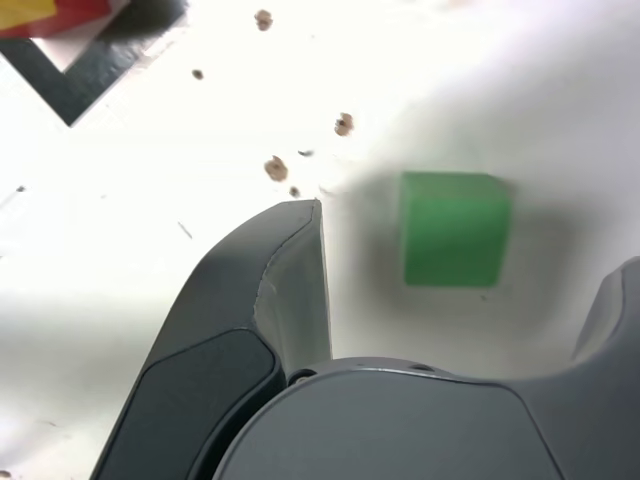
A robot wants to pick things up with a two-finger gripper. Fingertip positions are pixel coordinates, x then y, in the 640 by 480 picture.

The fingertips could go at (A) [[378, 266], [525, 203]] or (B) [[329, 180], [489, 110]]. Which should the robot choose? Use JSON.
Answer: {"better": "A", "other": "slips"}

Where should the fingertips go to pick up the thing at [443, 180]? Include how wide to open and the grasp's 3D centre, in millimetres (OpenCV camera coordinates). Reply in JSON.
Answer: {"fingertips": [[434, 125], [452, 292]], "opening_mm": 86, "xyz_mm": [60, -11, 182]}

